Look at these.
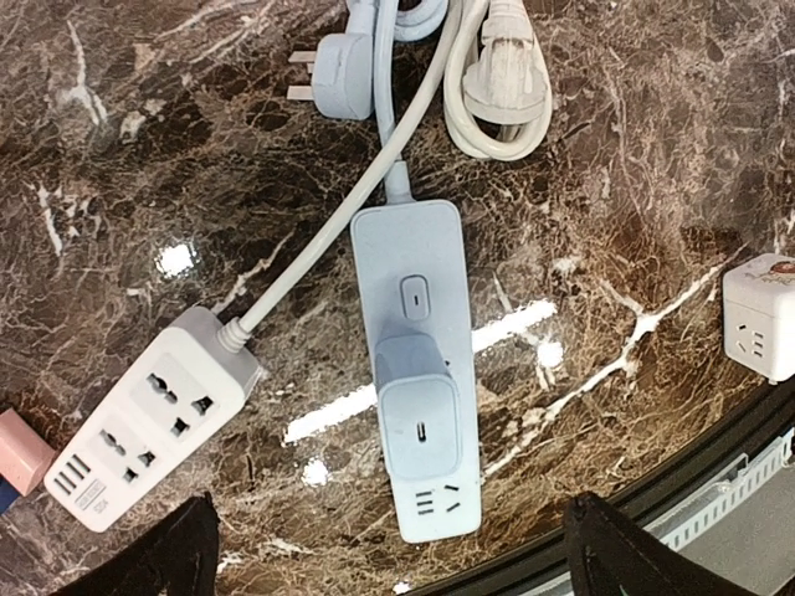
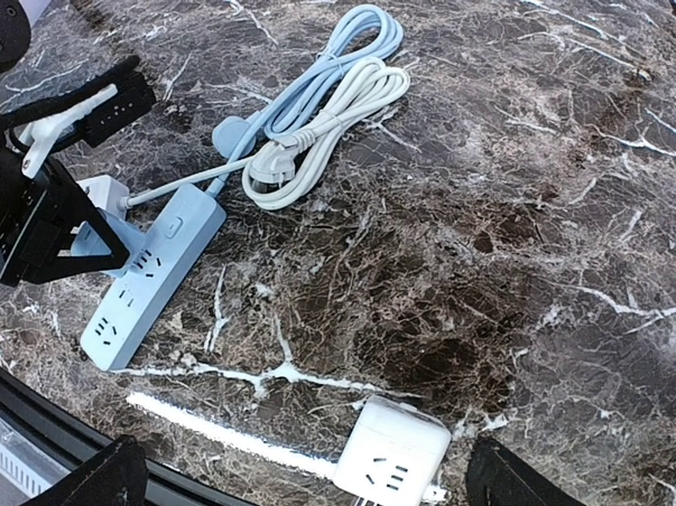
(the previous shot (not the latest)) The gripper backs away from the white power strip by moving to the right.
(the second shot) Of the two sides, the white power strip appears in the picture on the left.
